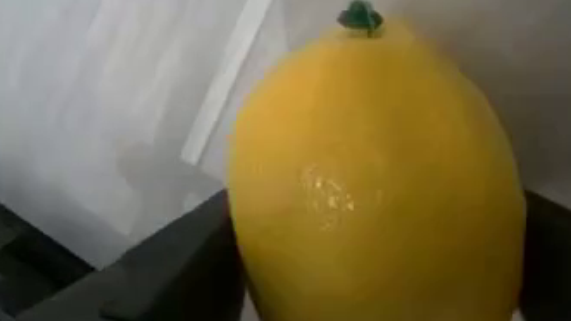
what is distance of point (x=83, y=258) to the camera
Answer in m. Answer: 0.176 meters
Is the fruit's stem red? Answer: No, the stem is green.
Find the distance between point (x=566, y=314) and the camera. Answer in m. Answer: 0.080 meters
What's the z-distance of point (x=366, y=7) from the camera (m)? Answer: 0.095 meters
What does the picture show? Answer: A shiny yellow, lemon-like fruit with a small green stem sits close to the camera between dark gripper parts, against a pale grey background.
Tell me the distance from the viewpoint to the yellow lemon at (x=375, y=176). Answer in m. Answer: 0.078 meters
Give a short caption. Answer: Yellow fruit held close up
